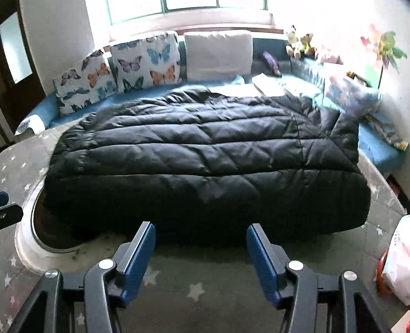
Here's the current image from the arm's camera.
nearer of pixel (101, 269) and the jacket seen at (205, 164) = pixel (101, 269)
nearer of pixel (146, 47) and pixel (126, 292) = pixel (126, 292)
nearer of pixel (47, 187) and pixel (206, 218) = pixel (206, 218)
